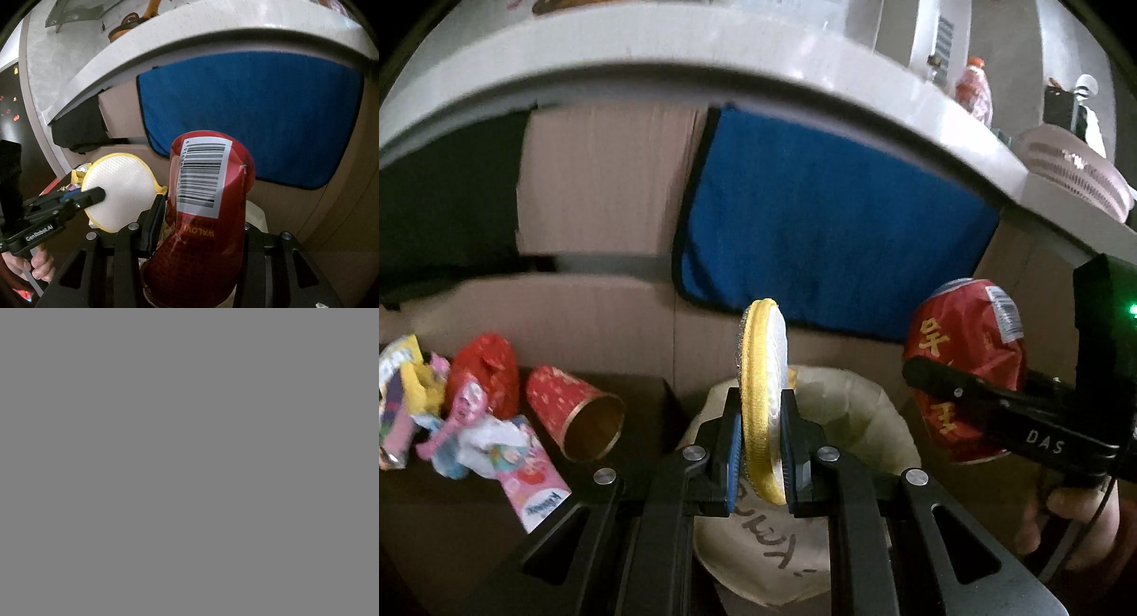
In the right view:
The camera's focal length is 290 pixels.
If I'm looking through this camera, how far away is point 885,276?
28.9 centimetres

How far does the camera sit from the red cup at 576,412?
17.8 centimetres

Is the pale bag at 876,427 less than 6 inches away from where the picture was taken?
no

